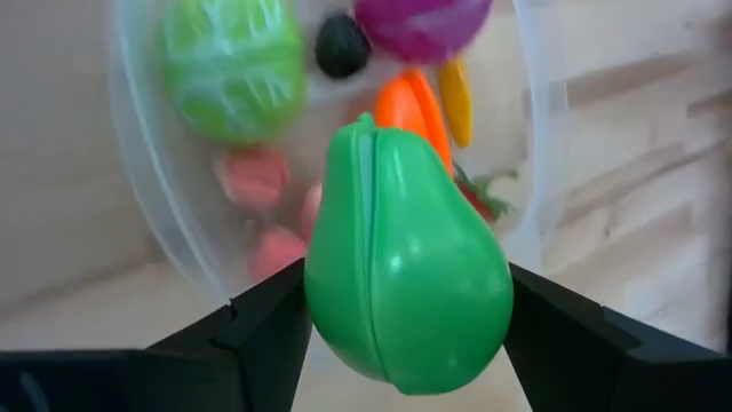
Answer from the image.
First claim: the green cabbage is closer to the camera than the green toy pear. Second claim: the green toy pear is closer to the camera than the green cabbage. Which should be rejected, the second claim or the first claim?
the first claim
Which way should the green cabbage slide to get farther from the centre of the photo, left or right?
left
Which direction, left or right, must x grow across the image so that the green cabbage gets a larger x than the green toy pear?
left
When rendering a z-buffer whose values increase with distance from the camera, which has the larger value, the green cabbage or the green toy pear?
the green cabbage
